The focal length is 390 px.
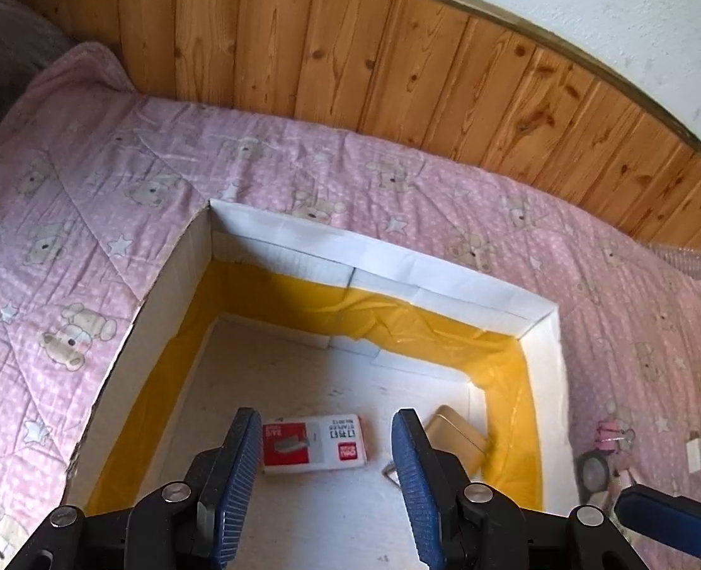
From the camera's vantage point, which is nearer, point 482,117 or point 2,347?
point 2,347

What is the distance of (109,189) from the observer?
35.5cm

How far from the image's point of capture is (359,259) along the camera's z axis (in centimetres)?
21.9

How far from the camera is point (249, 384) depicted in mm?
267

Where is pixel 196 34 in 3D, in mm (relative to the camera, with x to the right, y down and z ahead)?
(-194, -339, 410)

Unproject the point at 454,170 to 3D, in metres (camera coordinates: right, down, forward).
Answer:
(0.139, -0.154, 0.494)

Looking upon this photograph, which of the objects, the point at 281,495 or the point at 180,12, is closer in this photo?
the point at 281,495

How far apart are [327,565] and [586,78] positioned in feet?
1.920

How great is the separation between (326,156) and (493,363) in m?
0.311

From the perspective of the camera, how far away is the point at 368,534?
0.726 ft

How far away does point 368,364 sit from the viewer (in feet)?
0.983

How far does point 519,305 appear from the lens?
8.86 inches

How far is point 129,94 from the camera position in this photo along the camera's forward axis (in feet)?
1.514

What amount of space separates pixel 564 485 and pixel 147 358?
0.729 feet

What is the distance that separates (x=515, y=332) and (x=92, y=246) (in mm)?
366

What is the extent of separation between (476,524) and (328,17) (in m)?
0.497

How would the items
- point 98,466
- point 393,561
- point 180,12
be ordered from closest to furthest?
1. point 98,466
2. point 393,561
3. point 180,12

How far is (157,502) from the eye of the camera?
65 millimetres

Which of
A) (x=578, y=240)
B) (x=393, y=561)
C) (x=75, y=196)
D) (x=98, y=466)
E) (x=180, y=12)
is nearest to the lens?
(x=98, y=466)

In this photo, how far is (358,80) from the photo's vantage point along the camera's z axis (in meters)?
0.455

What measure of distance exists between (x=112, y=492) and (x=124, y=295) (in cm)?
18.8

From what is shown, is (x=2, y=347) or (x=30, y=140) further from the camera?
(x=30, y=140)

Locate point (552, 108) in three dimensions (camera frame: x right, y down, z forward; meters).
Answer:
(0.272, -0.241, 0.434)
